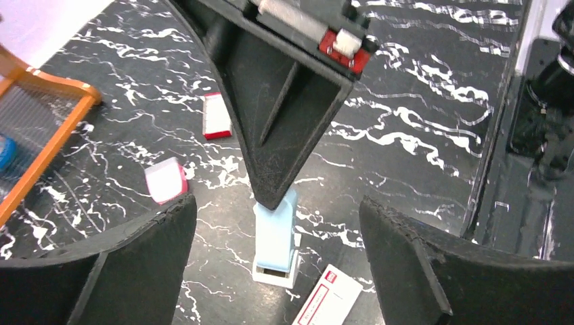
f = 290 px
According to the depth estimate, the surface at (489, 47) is 41.7 cm from the camera.
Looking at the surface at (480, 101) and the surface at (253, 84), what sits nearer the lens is the surface at (253, 84).
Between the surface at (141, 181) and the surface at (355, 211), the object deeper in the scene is the surface at (141, 181).
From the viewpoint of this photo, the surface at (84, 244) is 8.4 cm away.
